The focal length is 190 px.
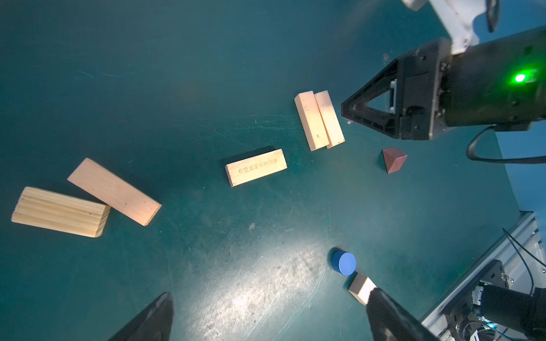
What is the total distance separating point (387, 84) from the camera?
0.648ft

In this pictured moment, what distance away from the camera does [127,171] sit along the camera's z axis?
0.201 m

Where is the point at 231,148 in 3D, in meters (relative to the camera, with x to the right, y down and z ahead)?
(-0.053, -0.023, 0.246)

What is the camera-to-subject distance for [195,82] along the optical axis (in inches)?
9.55

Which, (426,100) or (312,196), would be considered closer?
(426,100)

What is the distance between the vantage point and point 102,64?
0.209 m

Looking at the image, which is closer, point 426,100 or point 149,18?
point 426,100

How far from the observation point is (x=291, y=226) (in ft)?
0.850

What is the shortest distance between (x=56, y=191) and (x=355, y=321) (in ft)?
1.293

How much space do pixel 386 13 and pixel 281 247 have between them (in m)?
0.442

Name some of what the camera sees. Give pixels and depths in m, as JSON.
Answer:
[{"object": "grooved bar", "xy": [60, 211], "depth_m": 0.166}, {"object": "smooth bar", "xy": [115, 191], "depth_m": 0.183}]

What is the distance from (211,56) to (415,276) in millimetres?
456

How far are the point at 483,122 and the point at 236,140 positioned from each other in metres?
0.224

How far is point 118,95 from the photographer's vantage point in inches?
8.26

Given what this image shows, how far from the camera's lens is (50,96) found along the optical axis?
189mm

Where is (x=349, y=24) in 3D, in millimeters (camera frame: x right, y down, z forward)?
(128, -228, 355)

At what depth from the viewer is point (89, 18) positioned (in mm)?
212

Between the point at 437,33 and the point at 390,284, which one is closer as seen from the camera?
the point at 390,284
